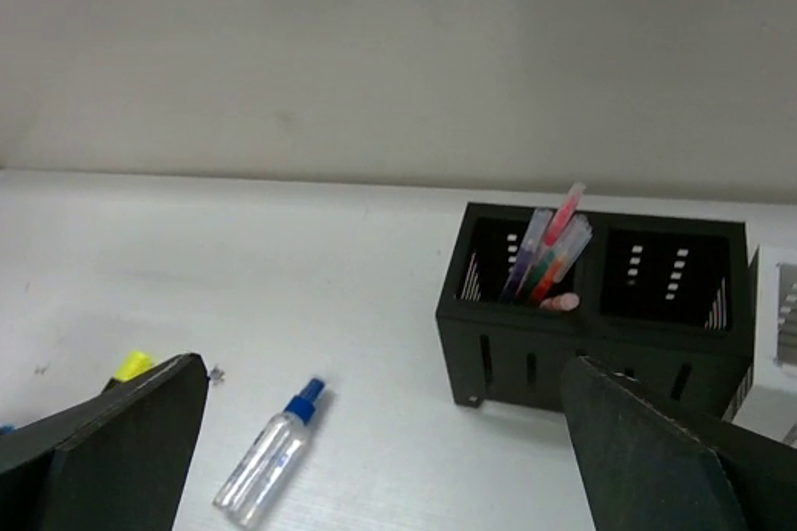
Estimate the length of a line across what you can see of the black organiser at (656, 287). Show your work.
Real span: about 18.8 cm
Edge pixels: (438, 303), (753, 315)
Span in pixels = sqrt((753 - 438)^2 + (315 - 303)^2) = 315 px
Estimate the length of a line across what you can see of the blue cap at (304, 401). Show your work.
Real span: about 3.5 cm
Edge pixels: (297, 414), (319, 379)
Span in pixels = sqrt((319 - 297)^2 + (414 - 379)^2) = 41 px
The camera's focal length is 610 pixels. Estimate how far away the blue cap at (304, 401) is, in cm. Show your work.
Distance = focal length * real span / span in pixels = 610 * 3.5 / 41 = 52.1 cm
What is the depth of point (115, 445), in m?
0.103
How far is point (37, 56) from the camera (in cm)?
66.5
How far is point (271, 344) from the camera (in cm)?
57.2
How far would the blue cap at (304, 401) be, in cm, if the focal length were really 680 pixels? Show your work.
Distance = focal length * real span / span in pixels = 680 * 3.5 / 41 = 58.0 cm
